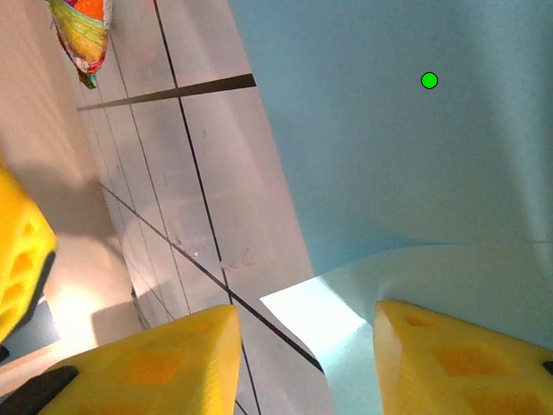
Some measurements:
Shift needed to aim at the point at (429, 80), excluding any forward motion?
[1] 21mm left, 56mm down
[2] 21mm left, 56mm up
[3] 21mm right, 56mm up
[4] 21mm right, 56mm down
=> [3] 21mm right, 56mm up
